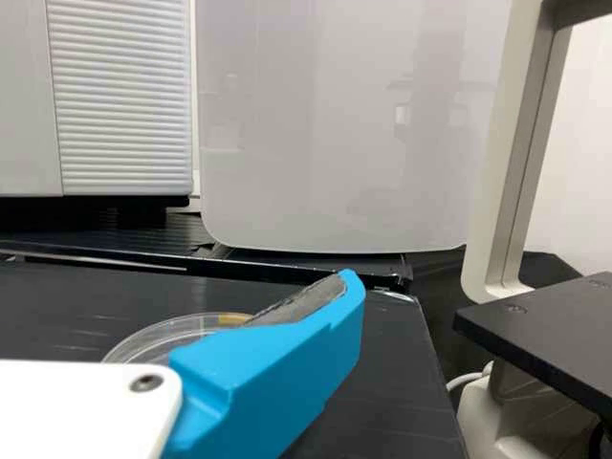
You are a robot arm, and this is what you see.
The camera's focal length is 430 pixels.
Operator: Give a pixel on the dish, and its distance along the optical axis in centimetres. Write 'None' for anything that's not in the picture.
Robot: column 153, row 337, 20.7 cm
